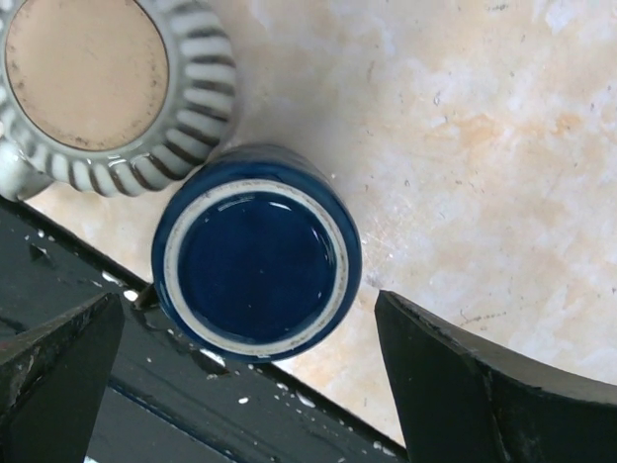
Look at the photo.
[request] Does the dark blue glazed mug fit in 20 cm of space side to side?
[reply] yes
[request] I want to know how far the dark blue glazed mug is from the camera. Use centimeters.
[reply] 15.9 cm, roughly.
